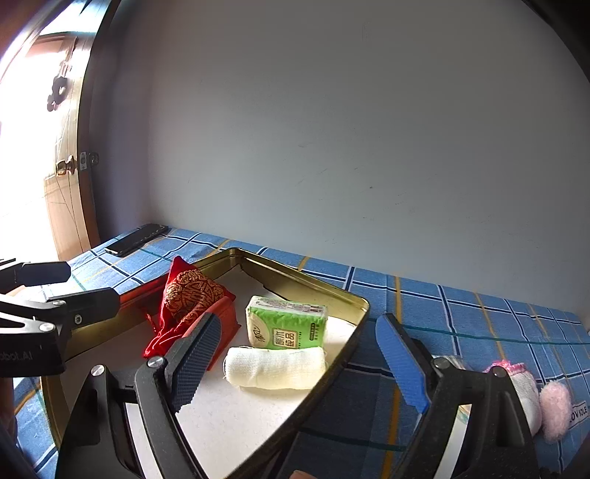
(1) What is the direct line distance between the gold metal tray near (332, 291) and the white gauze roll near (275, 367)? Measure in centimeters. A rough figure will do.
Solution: 10 cm
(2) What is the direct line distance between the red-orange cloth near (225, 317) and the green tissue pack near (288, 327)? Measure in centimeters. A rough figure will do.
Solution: 7 cm
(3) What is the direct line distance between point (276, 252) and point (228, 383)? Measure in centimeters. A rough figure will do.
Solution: 26 cm
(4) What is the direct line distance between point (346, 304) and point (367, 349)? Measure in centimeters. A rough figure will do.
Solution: 5 cm
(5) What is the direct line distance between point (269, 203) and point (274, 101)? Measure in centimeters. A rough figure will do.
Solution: 18 cm
